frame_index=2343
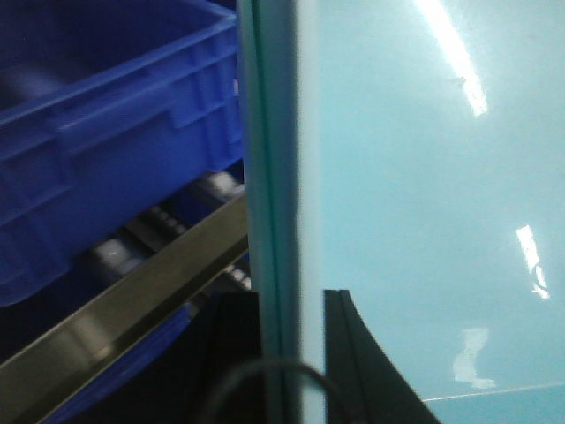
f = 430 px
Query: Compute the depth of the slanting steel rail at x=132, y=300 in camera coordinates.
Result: Close to 41.3 cm.
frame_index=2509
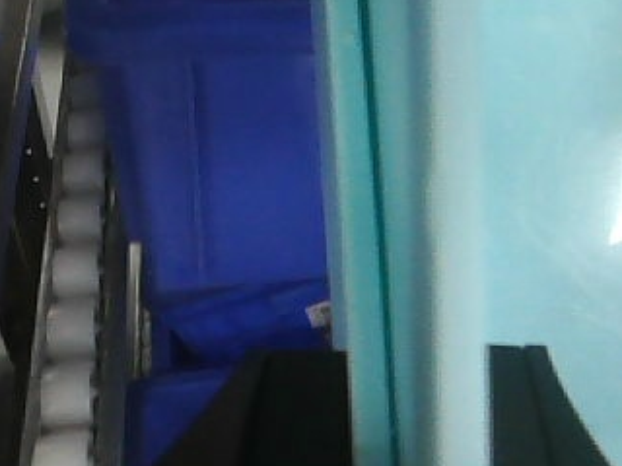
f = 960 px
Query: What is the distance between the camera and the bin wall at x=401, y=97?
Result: 9.3 cm or so.
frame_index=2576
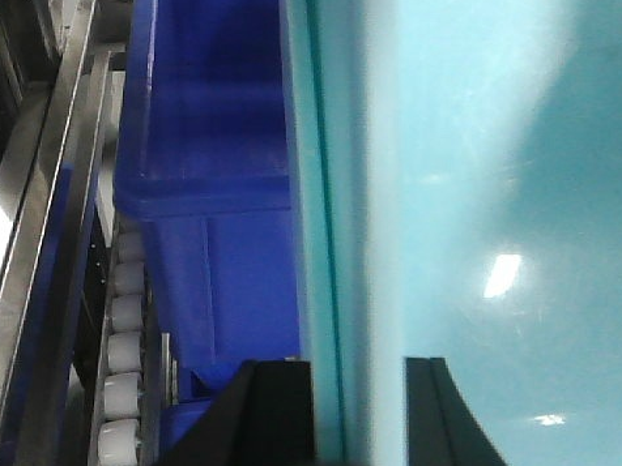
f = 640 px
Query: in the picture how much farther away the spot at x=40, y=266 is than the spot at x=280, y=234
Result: Something like 12.6 cm.
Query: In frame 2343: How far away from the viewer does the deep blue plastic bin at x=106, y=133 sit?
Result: The deep blue plastic bin at x=106, y=133 sits about 35.5 cm away.
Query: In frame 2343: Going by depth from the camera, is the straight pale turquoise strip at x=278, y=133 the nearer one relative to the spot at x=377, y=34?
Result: Yep.
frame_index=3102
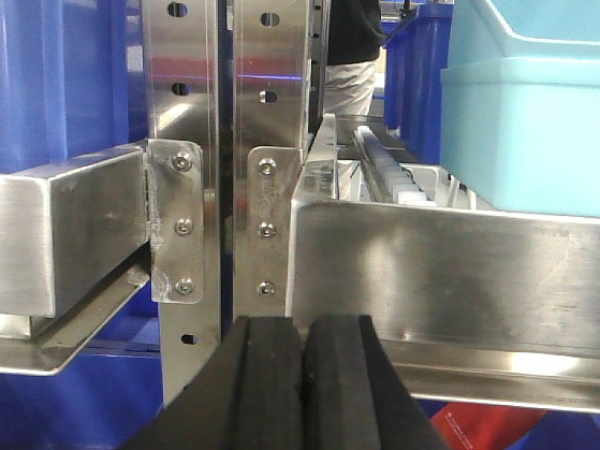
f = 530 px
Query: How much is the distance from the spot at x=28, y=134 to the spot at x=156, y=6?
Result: About 11.6 cm apart.
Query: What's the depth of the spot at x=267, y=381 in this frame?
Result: It's about 9.0 cm away.
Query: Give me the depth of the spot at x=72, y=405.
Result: I'd estimate 90.0 cm.
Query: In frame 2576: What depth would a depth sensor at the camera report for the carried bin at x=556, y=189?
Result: Depth: 19.1 cm.
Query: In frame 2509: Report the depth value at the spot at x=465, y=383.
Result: Roughly 8.2 cm.
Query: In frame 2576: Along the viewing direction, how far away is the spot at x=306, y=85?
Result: It's 10.8 cm away.
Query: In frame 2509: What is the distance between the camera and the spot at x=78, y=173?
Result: Maybe 64.5 cm.
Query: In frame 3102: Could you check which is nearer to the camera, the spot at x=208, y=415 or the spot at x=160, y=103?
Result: The spot at x=208, y=415 is closer.
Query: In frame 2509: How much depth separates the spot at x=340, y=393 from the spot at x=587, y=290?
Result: 9.9 cm more distance.
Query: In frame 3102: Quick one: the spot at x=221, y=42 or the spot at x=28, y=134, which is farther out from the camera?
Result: the spot at x=221, y=42
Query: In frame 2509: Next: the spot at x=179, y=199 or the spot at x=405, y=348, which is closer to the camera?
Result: Going with the spot at x=405, y=348.
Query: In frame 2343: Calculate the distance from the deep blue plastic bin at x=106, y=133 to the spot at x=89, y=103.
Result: The distance is about 2.8 cm.
